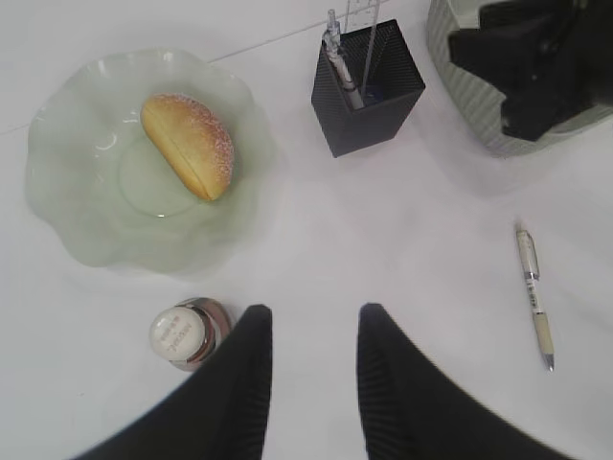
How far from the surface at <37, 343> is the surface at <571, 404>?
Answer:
50 centimeters.
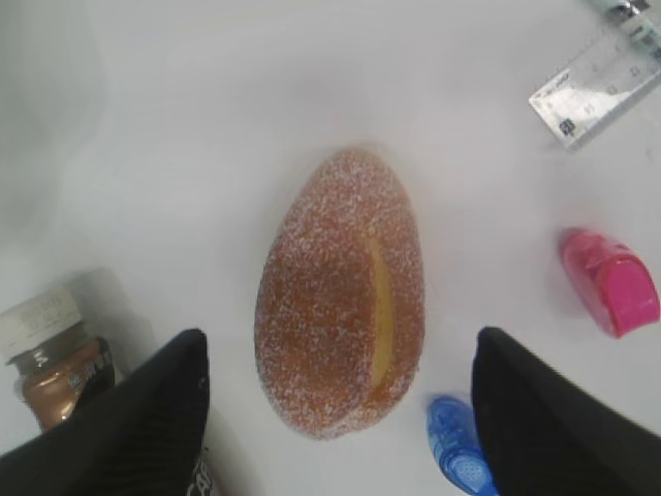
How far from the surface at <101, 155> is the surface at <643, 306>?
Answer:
22 centimeters.
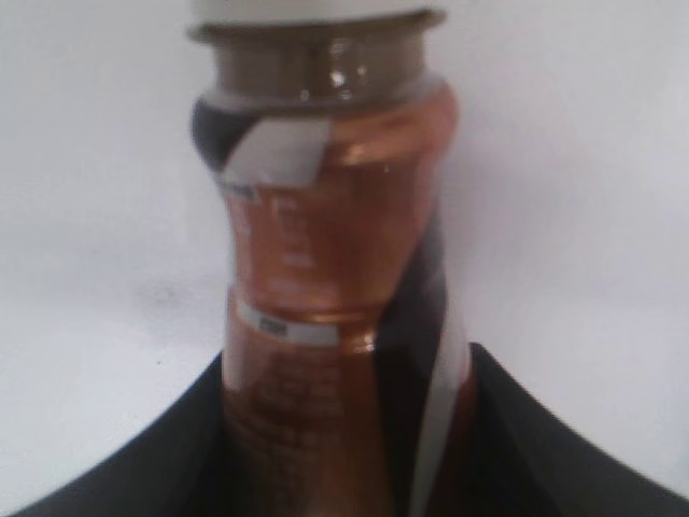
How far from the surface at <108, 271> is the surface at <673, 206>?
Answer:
12 centimeters.
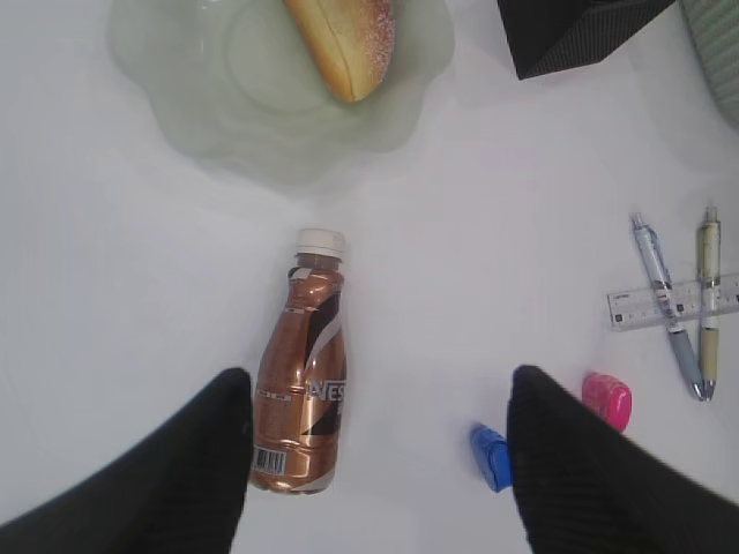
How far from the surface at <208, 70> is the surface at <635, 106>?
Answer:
33 centimeters.
